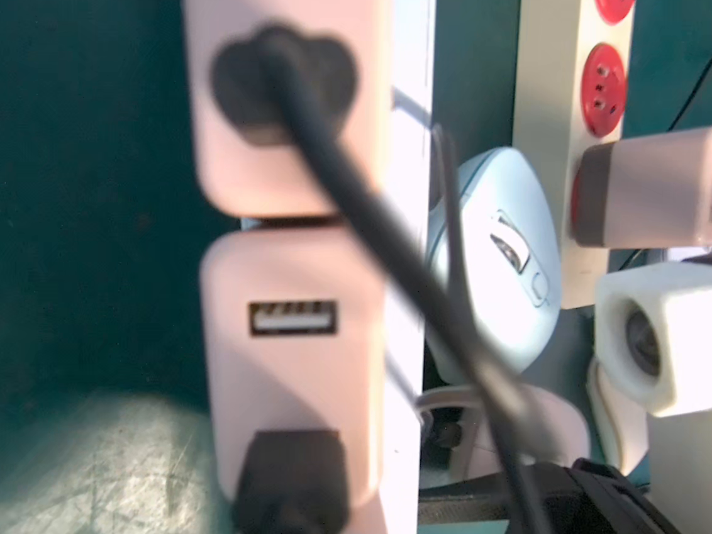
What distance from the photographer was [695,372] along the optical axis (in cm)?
9.8

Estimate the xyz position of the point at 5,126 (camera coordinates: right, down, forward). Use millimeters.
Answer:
(-86, -32, 98)

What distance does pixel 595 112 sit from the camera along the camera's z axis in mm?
205

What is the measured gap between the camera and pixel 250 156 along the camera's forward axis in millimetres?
53

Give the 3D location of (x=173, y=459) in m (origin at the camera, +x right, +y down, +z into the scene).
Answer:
(-0.059, 0.058, 0.126)

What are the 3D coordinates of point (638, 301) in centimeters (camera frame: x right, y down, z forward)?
(6.7, 0.9, 10.9)

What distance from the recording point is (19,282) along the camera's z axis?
100mm

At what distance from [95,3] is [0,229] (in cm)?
6.0

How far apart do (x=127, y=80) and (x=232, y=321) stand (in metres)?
0.091

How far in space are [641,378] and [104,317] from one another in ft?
0.460

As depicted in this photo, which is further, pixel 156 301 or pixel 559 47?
pixel 559 47

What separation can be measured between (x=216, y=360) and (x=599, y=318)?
0.348 feet

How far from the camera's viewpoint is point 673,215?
0.172 meters

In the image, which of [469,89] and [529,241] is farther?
[469,89]

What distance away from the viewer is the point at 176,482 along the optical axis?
0.127 metres

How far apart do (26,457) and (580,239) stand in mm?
218

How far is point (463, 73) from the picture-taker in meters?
0.196

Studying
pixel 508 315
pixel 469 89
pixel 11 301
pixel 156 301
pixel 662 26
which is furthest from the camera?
pixel 662 26

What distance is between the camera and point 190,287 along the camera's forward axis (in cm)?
12.7

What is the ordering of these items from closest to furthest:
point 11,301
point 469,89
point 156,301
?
1. point 11,301
2. point 156,301
3. point 469,89

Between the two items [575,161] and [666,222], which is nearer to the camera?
[666,222]

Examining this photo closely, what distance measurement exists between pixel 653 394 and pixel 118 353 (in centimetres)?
13.8

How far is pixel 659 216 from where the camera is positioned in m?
0.175
